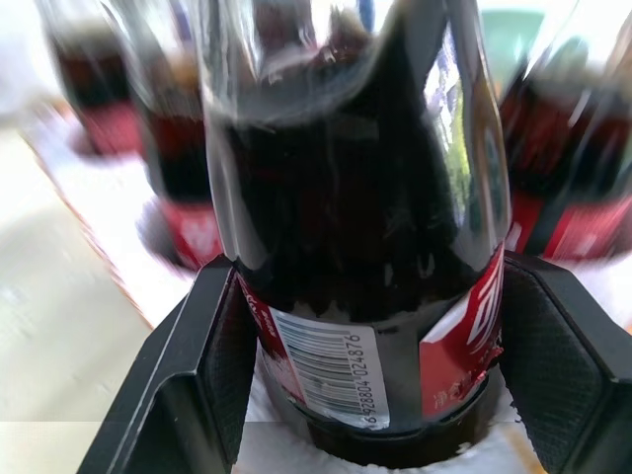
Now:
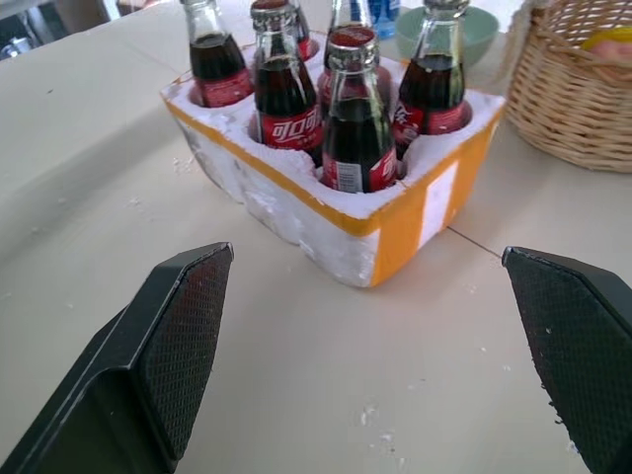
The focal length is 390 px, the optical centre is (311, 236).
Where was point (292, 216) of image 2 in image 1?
hidden
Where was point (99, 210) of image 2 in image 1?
out of view
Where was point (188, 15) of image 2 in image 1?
out of view
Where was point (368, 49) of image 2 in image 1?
out of view
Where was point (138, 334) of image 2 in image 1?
on the gripper
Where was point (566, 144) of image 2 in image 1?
out of view
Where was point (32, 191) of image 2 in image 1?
out of view
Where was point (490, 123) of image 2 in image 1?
out of view
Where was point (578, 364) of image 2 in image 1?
on the gripper
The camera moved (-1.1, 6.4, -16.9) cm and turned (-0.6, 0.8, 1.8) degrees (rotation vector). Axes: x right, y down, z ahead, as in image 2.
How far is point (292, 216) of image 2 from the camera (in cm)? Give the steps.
In image 1: hidden, so can't triangulate
Depth by eye ≈ 30.0 cm
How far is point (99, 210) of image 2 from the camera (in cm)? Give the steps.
In image 1: out of view, so can't triangulate
Depth by eye ≈ 41.0 cm
